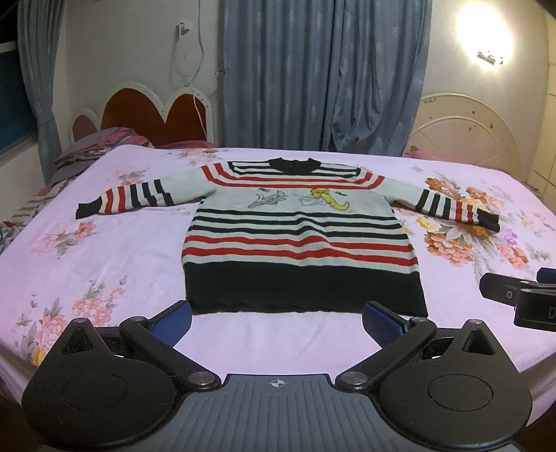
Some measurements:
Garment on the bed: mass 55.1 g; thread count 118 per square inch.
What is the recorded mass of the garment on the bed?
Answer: The recorded mass of the garment is 55.1 g.
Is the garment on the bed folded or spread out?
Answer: Spread out flat.
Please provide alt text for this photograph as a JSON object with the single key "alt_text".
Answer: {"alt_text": "A striped long-sleeved top on a floral-patterned bed, with black gripper fingers in the foreground and curtains behind."}
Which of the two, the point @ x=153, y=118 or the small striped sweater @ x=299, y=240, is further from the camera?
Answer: Given the point @ x=153, y=118 and the small striped sweater @ x=299, y=240, the farther one from the lens is the point @ x=153, y=118.
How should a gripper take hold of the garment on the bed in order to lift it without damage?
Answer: Pinch the fabric gently.
